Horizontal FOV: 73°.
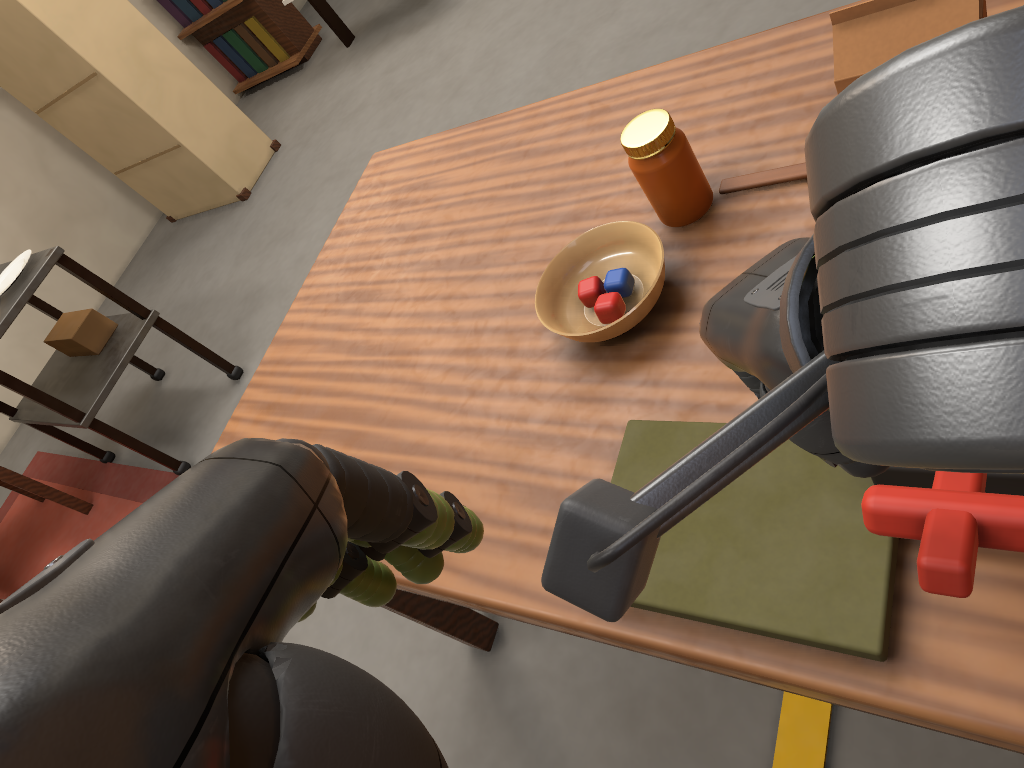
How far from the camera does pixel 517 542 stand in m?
0.737

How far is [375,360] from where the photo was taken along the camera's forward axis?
1.060 m

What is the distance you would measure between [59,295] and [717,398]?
16.144 ft

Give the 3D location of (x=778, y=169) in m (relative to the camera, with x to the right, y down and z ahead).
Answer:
(0.306, -0.246, 0.798)

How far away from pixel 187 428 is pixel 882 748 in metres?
2.831

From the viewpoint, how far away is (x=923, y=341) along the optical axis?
111 millimetres

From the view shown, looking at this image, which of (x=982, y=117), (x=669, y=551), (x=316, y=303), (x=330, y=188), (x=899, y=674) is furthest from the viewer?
(x=330, y=188)

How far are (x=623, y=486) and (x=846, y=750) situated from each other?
33.56 inches

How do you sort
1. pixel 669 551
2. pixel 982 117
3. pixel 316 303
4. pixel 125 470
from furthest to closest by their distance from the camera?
pixel 125 470
pixel 316 303
pixel 669 551
pixel 982 117

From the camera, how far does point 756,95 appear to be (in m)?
0.900

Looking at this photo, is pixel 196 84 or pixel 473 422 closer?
pixel 473 422

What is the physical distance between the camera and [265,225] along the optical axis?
380.5cm

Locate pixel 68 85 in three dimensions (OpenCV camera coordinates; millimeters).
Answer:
(-2383, -1604, 3739)

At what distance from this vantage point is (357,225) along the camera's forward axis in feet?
4.367

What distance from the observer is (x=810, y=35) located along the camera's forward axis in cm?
90.4

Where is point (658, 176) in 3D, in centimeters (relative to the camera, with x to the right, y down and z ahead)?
(16.5, -23.4, 78.5)

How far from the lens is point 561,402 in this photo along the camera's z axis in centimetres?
80.7

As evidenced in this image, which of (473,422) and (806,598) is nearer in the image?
(806,598)

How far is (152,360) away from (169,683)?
4.063 meters

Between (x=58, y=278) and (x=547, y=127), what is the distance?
4.459 m

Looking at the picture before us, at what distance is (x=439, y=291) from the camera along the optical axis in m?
1.063

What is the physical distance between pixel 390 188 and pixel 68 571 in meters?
1.319
